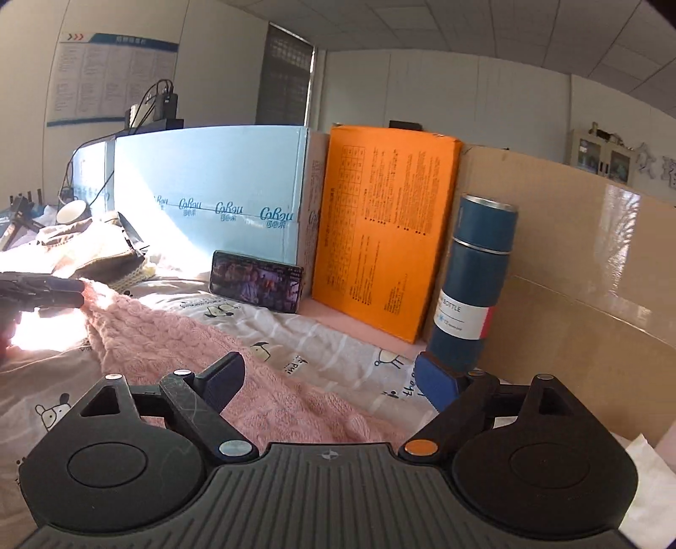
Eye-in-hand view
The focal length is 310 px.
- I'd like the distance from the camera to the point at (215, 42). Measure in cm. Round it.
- It's roughly 229 centimeters from the lens.
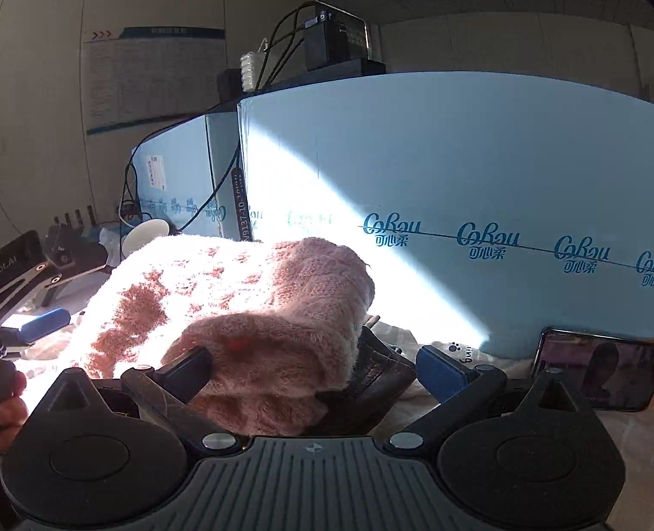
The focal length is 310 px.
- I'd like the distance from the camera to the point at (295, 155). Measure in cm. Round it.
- It's roughly 29 centimeters from the lens.
